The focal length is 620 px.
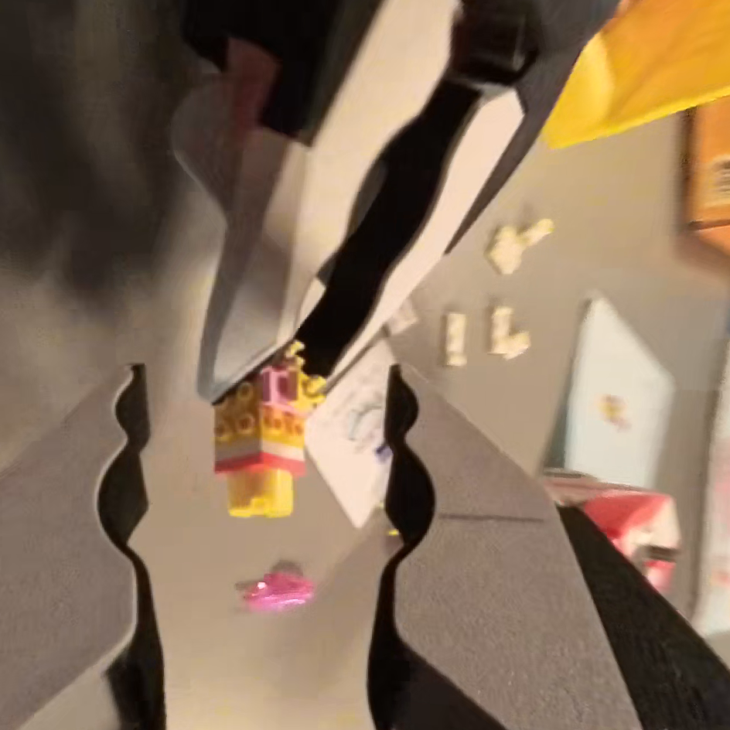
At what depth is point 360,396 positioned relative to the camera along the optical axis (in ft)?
0.790

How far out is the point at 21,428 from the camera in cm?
14.9

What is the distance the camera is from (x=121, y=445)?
0.099 metres

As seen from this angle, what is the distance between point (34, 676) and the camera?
60 millimetres

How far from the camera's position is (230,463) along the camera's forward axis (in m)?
0.146

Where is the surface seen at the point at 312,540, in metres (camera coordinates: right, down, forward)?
(-0.020, 0.065, 0.221)

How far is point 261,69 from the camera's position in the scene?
137mm

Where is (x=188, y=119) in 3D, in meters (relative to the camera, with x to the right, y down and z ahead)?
(-0.045, -0.060, 0.155)

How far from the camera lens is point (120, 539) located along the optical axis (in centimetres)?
9.7

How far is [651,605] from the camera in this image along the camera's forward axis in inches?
3.17

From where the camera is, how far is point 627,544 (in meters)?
0.199

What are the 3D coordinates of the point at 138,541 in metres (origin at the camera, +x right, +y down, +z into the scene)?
(-0.067, 0.052, 0.170)

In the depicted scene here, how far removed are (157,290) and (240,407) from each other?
2.20 inches
